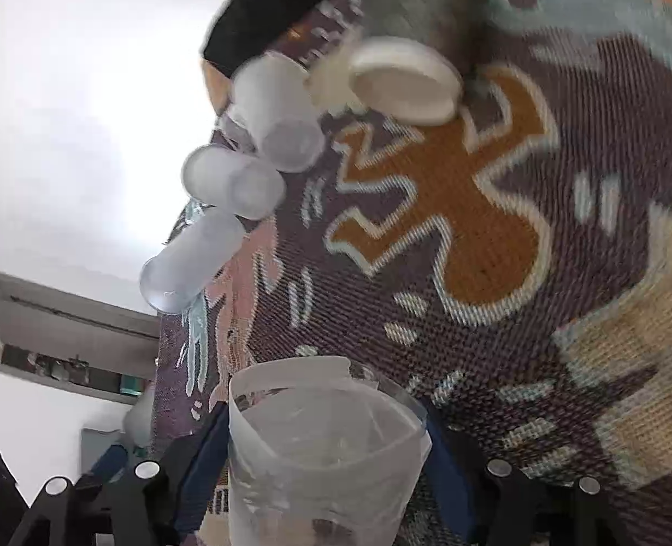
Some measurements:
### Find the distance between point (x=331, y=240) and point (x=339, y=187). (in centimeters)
approximately 4.5 cm

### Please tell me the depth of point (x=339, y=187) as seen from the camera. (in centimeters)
approximately 24.4 cm

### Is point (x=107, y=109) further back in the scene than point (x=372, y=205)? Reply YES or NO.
YES

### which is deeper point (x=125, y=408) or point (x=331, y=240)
point (x=125, y=408)

